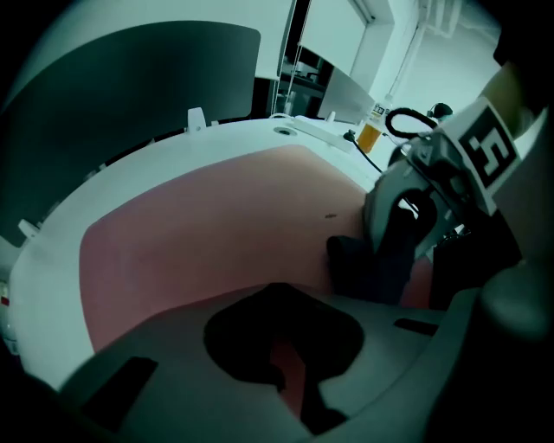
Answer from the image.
Compare the depth of the point at (x=353, y=137) and the cloth at pixel (x=355, y=267); which is closer to the camera?

The cloth at pixel (x=355, y=267).

Does the gap between the lens and the point at (x=222, y=221) exceed 8.6 in? True or false?

False.

closer one? the point at (x=308, y=207) / the point at (x=376, y=130)

The point at (x=308, y=207).

Of the point at (x=339, y=168) and the point at (x=358, y=119), which has the smaller depth?

The point at (x=339, y=168).

Tell me the distance between the camera and the point at (x=216, y=156). Round it.

8 in.

